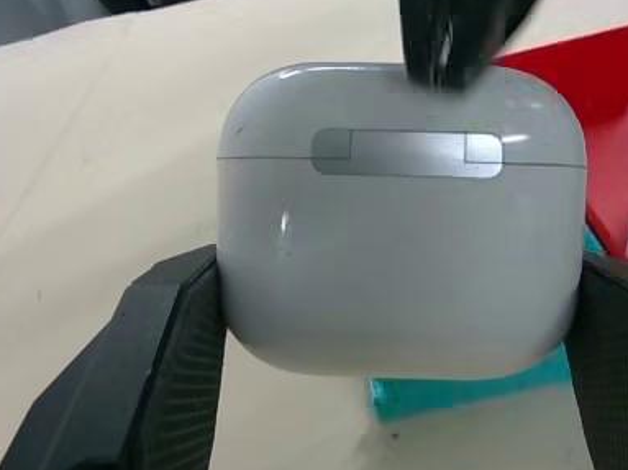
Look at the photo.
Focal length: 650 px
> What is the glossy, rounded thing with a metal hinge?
A white earbud case
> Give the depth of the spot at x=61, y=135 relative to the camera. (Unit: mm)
About 455mm.
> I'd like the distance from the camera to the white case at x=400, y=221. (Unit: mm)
About 87mm.
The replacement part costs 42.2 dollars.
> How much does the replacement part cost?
The replacement part costs 42.2 dollars.
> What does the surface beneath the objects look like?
A plain, cream-coloured surface
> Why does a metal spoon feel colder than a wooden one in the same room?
Metal conducts heat away from your hand faster than wood does.
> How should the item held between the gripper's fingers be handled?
Grip it gently by its sides
